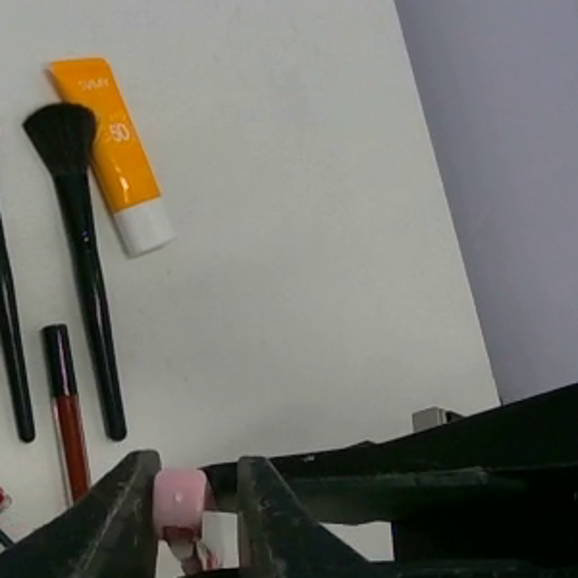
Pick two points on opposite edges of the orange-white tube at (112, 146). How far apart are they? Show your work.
Actual size ≈ 11.4 cm
Edges: (75, 60), (155, 248)
Apparent size = √((155 − 75)² + (248 − 60)²) = 204 px
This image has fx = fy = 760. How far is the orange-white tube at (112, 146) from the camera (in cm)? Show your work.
Distance from the camera = focal length × actual size / apparent size = 760 × 11.4 / 204 = 42.5 cm
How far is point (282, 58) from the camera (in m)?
0.579
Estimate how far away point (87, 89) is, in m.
0.425
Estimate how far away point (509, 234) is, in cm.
76.7
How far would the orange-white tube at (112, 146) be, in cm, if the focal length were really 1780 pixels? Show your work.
Distance from the camera = focal length × actual size / apparent size = 1780 × 11.4 / 204 = 99.5 cm
